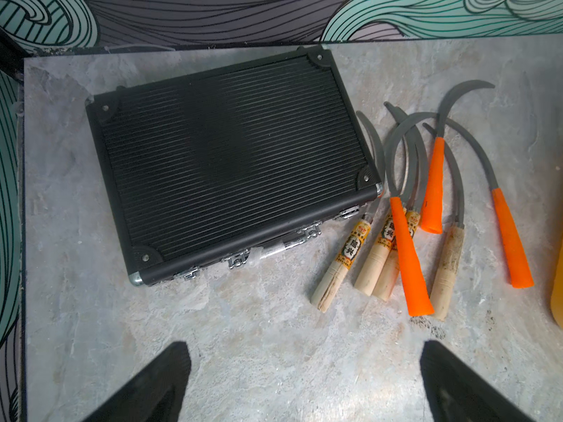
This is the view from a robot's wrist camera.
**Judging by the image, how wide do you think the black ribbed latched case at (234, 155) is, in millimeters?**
203 millimeters

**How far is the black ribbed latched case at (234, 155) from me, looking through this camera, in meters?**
0.271 meters

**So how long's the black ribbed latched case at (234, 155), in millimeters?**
291 millimeters

